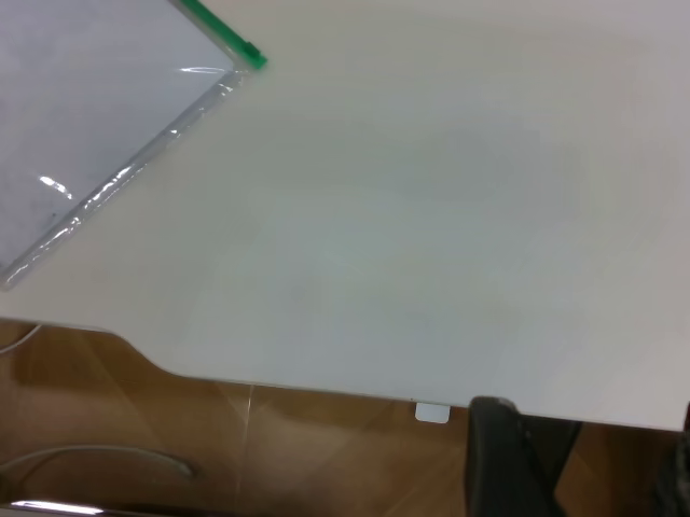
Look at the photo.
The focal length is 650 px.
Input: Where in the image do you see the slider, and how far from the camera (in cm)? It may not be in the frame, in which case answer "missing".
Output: (250, 55), 47.1 cm
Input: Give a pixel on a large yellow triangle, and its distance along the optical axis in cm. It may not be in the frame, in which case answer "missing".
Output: missing
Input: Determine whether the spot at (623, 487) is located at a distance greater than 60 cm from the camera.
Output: yes
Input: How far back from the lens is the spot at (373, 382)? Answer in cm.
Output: about 42.5 cm
